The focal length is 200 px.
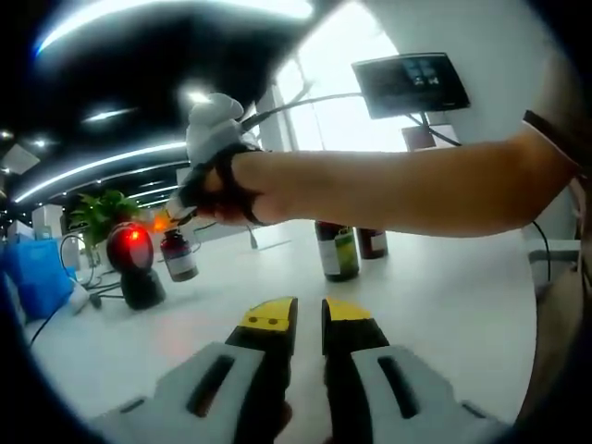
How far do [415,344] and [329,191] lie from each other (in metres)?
0.139

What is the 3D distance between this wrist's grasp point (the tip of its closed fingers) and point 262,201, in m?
0.091

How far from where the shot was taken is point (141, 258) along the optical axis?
0.767 feet

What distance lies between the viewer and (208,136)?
173 mm

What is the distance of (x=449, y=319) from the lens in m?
0.114

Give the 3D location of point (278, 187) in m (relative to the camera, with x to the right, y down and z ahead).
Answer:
(-0.018, -0.029, 0.162)

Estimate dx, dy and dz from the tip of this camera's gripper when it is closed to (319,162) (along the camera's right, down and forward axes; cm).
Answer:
(1.7, -9.8, 2.5)

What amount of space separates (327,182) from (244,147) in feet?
0.311

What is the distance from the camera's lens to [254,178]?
0.540ft

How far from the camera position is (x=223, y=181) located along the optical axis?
6.88 inches

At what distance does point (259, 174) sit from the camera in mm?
163

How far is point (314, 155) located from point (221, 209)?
113mm

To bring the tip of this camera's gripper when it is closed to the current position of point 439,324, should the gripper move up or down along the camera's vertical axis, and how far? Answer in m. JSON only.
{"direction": "down", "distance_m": 0.034}

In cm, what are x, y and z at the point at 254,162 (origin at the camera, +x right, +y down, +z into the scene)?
(-4.1, -5.3, 16.4)

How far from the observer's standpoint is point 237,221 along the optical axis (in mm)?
199

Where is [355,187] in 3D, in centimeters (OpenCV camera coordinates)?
(4.0, -2.6, 13.9)

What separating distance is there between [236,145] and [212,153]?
2.7cm

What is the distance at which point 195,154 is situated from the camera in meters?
0.180

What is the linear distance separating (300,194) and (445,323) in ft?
0.545

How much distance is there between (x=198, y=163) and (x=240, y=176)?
0.061 m

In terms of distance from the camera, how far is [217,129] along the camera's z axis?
17.3cm

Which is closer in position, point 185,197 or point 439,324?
point 439,324
